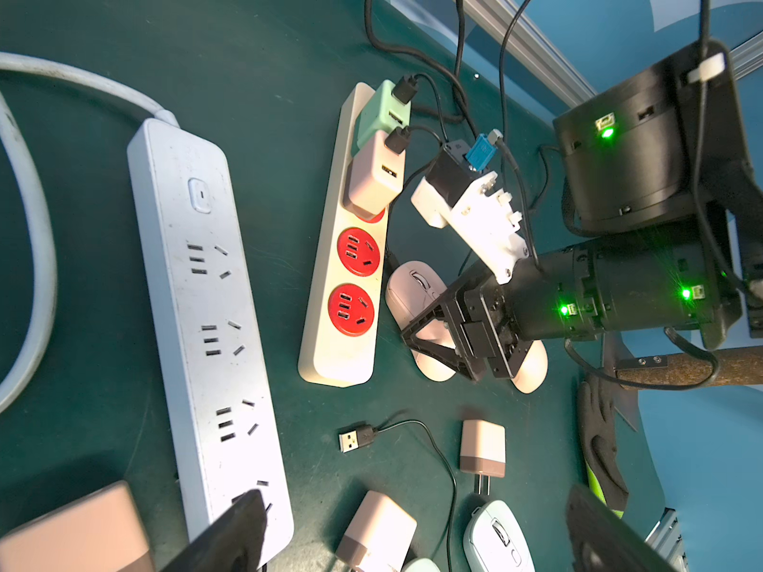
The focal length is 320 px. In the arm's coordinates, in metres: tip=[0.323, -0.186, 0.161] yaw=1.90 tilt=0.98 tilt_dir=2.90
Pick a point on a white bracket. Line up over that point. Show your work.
White bracket: pixel (479, 218)
Where the gripper would land: (283, 458)
Error right in the picture ≈ 0.078 m
Error up in the picture ≈ 0.134 m
Picture right, in the arm's axes = (cos(yaw), sin(yaw)) = (cos(1.90), sin(1.90)) = (-0.323, 0.946)
Picture up, in the arm's axes = (-sin(yaw), cos(yaw)) = (-0.946, -0.323)
Move = error right × picture right + error up × picture up = 0.078 × (-0.323, 0.946) + 0.134 × (-0.946, -0.323) = (-0.152, 0.031) m
Target = tip + move = (0.323, -0.186) + (-0.152, 0.031) = (0.171, -0.155) m
Length of the move = √((-0.152)² + 0.031²) = 0.155 m
Lined up before moving (within 0.02 m)? 0.155 ≥ 0.02, so no
